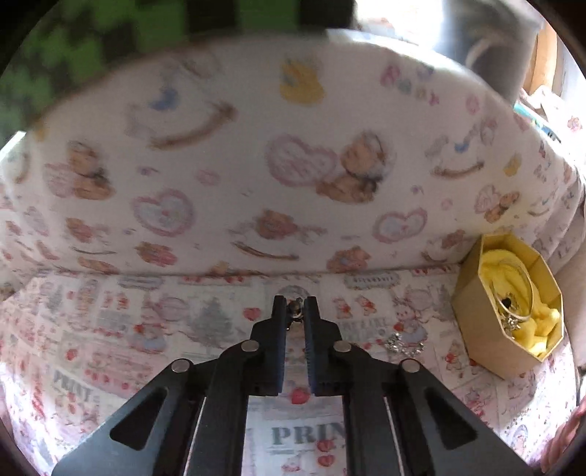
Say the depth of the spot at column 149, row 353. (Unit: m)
0.112 meters
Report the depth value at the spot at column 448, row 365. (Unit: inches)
4.4 inches
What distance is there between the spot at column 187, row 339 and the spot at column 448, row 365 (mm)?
177 millimeters
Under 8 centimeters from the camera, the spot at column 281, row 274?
no
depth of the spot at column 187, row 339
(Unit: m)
0.123 meters
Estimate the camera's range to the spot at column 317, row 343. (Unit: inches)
3.3 inches
